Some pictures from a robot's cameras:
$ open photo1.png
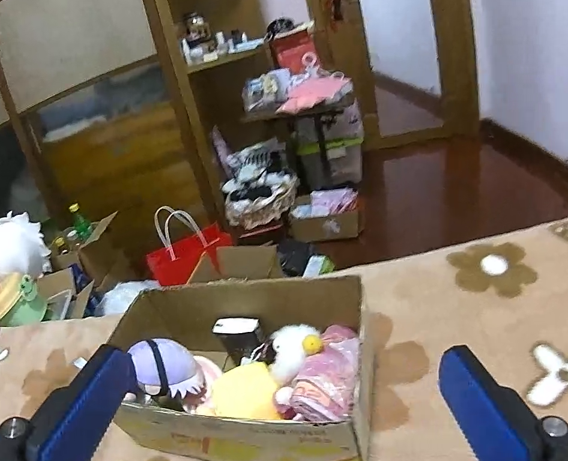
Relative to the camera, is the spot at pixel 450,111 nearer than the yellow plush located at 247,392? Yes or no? No
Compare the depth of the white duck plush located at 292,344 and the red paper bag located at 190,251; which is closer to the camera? white duck plush
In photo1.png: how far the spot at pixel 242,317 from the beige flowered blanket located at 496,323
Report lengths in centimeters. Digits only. 28
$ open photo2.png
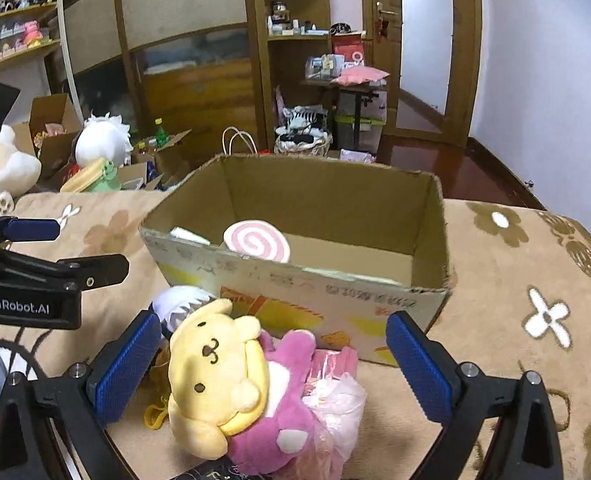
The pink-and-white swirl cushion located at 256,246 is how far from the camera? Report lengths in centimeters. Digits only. 25
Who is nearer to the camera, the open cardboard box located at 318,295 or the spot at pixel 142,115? open cardboard box located at 318,295
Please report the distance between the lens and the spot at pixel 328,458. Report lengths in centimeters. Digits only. 14
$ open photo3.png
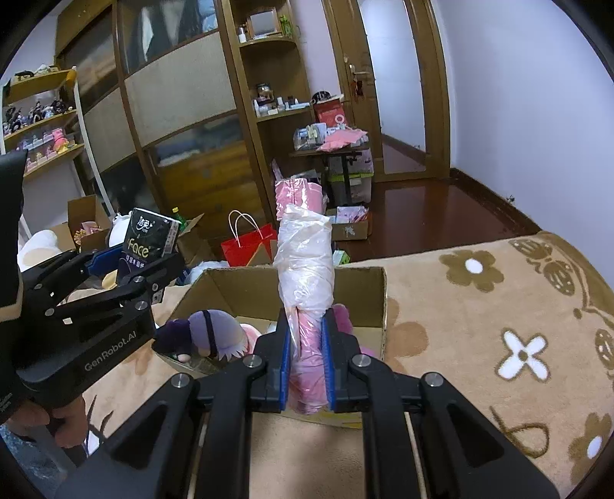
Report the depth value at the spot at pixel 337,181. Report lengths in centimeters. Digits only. 145
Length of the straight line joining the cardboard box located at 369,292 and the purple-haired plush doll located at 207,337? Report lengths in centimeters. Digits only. 18
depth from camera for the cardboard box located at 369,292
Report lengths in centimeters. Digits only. 26
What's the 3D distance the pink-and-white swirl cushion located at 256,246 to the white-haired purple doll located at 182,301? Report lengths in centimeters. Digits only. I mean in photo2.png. 9
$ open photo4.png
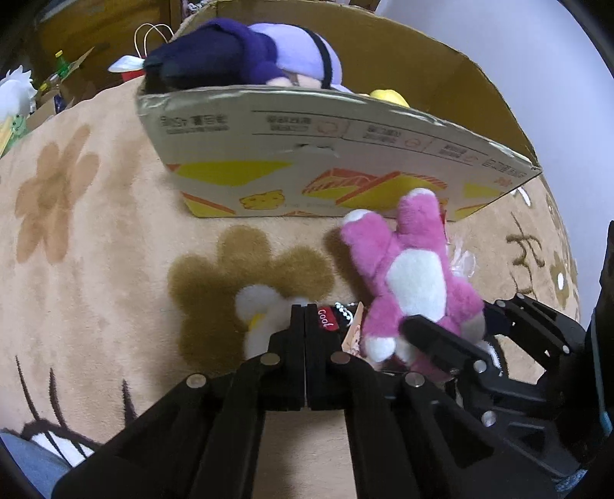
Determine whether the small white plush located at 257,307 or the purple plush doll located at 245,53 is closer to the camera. purple plush doll
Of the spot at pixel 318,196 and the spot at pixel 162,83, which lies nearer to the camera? spot at pixel 162,83
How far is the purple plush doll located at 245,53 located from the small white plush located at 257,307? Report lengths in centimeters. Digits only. 14
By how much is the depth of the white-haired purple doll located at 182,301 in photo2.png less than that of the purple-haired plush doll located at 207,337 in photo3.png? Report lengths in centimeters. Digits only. 4
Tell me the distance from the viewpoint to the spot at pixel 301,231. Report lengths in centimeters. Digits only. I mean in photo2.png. 33
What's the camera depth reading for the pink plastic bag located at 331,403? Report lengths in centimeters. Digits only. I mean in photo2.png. 17
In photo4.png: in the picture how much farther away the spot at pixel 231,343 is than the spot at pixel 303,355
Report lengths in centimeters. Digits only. 6
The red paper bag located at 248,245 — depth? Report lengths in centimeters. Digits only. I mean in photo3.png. 86
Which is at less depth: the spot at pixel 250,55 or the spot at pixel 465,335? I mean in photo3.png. spot at pixel 465,335
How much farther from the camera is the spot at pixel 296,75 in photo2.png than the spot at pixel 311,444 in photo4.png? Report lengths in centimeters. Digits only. 110
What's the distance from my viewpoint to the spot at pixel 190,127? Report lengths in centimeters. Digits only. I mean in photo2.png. 130
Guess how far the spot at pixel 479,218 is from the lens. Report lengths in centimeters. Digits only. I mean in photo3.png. 126
